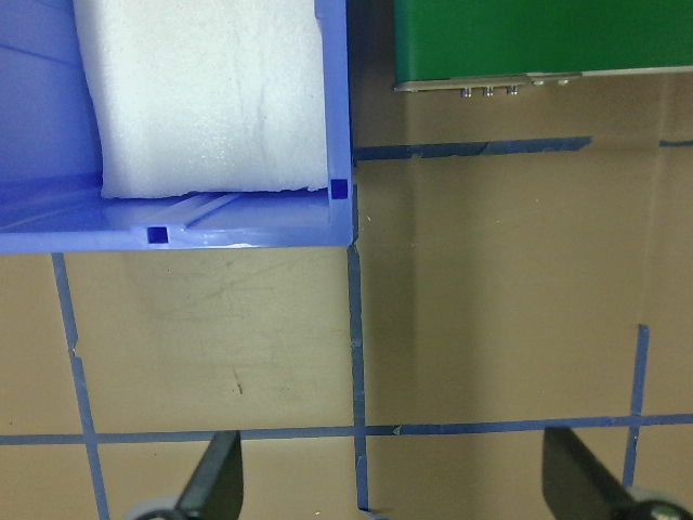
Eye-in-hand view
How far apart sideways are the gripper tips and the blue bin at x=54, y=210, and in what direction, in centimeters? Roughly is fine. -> 20 centimeters to the left
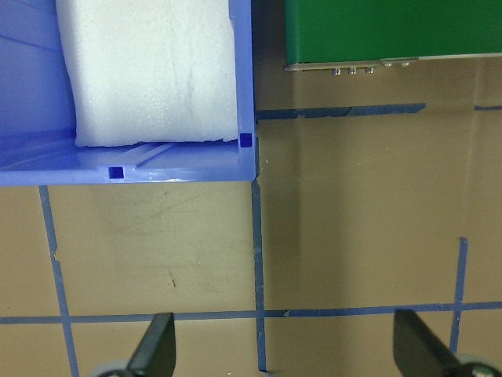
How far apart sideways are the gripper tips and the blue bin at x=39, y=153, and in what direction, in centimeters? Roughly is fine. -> 20 centimeters to the left
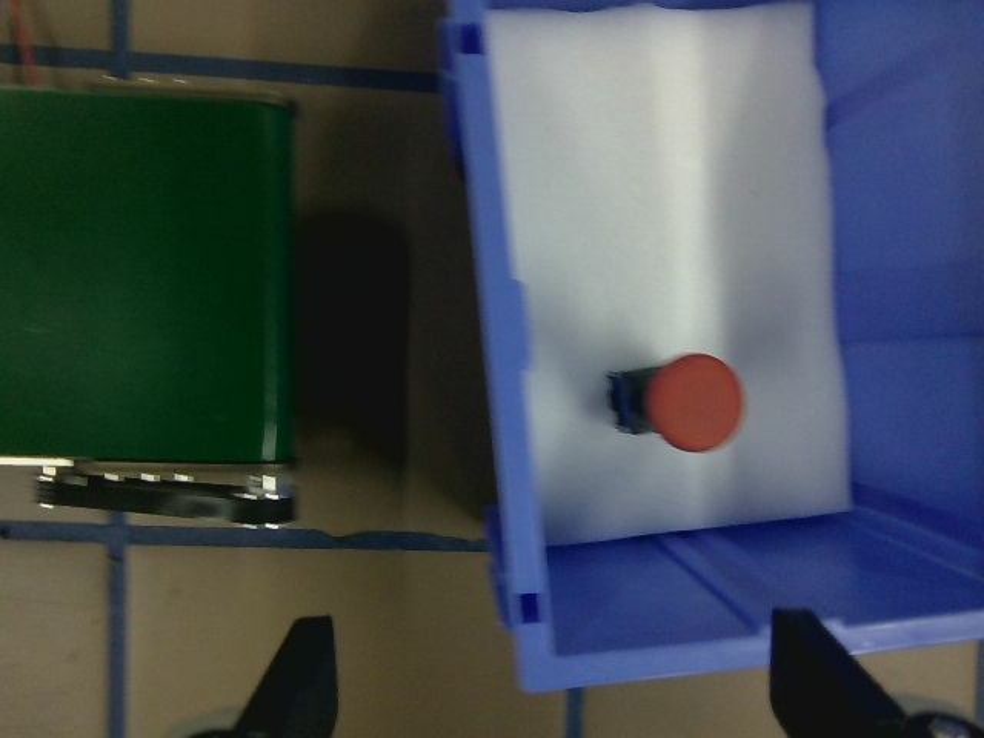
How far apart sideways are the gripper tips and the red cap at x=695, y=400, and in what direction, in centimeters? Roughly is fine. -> 7 centimeters to the right
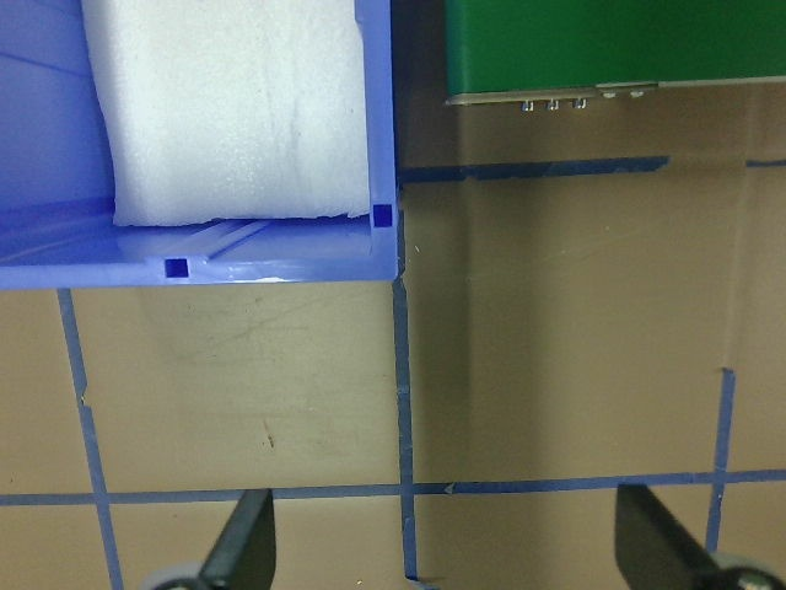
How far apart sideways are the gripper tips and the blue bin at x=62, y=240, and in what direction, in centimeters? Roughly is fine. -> 20 centimeters to the left
